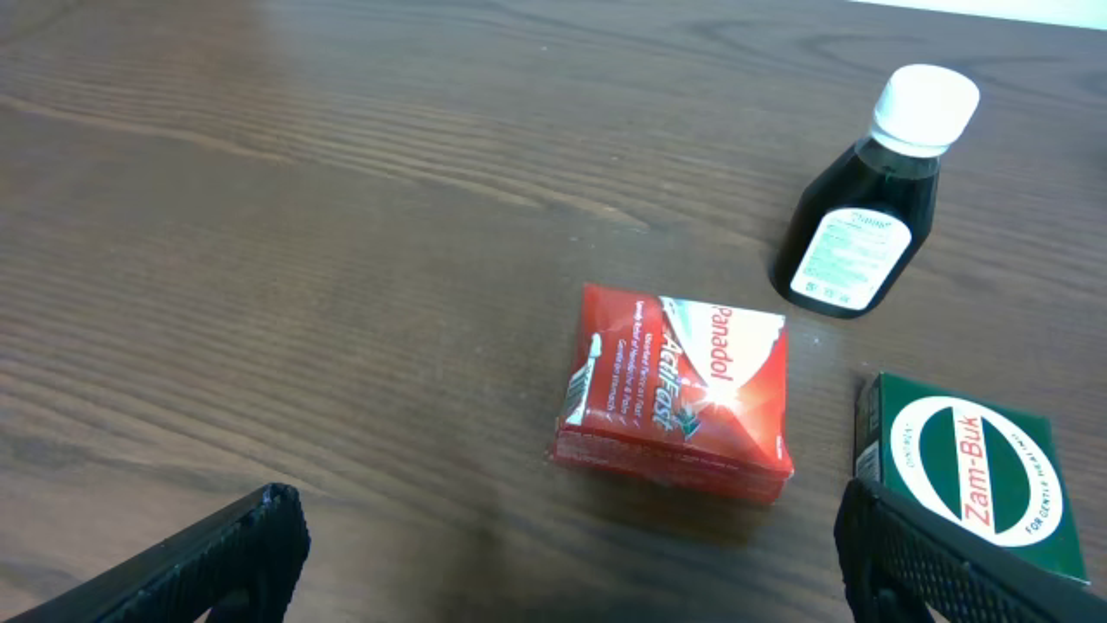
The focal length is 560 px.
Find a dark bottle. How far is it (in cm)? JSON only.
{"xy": [858, 231], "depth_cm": 23.2}
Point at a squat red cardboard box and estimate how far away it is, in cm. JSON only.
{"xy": [670, 417], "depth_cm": 20.0}
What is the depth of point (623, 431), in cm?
19.9
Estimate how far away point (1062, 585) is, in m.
0.061
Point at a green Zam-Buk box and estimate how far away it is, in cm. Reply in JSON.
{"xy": [955, 450], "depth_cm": 20.0}
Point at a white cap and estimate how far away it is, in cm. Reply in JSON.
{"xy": [927, 102], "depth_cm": 19.6}
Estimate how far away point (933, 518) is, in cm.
7.7
